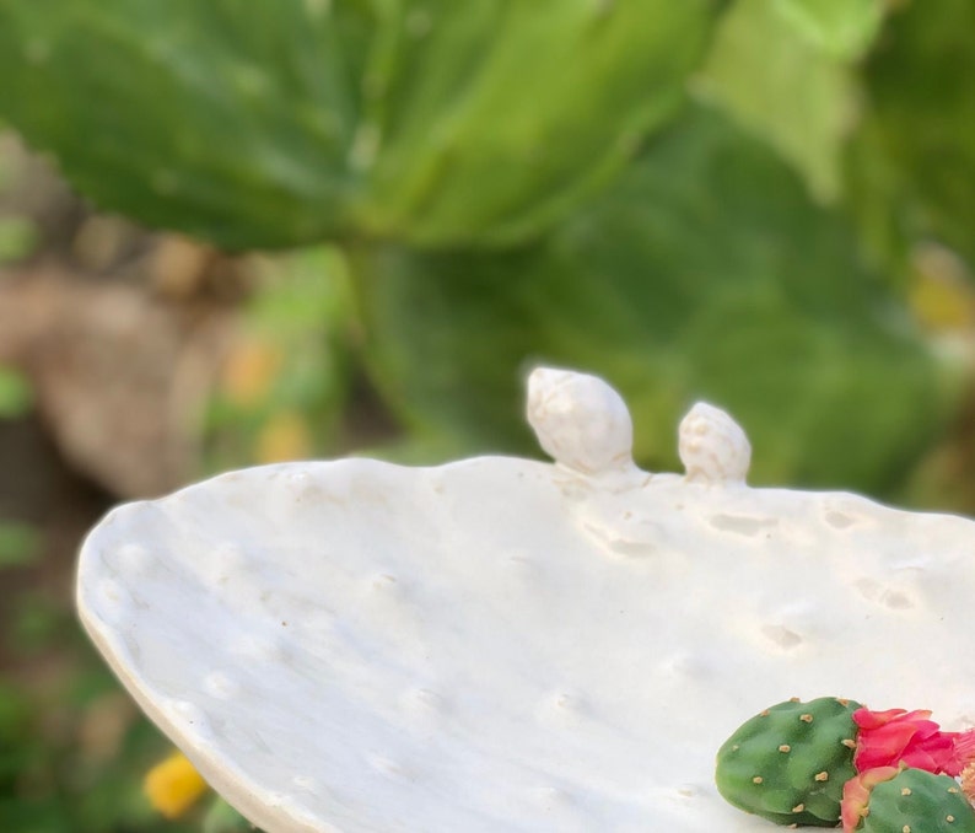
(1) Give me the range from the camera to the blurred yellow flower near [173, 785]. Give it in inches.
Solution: Close to 36.0 inches.
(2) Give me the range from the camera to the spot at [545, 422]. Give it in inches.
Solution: Close to 33.1 inches.
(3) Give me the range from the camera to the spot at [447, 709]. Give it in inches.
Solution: Close to 29.6 inches.
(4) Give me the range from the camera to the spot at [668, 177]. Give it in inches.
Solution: Close to 52.3 inches.
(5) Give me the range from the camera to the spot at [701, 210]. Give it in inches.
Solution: Close to 52.1 inches.
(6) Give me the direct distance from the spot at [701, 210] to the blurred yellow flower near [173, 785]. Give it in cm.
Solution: Around 56.5 centimeters.
